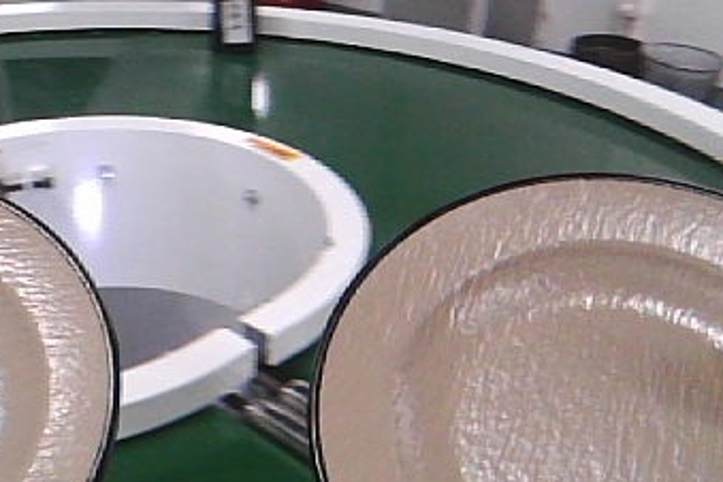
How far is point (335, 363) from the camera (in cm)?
41.8
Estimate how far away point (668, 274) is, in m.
0.436
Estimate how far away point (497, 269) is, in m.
0.445
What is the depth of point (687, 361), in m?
0.418
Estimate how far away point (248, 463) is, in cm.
79.4
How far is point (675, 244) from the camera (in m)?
0.436
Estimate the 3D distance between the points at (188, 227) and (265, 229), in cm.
11.2
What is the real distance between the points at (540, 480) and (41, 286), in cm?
22.0
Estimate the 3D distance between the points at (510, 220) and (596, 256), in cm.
3.8
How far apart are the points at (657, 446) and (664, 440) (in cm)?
0.4
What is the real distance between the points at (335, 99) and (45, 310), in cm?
108.6
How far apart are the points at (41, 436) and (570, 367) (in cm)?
21.5
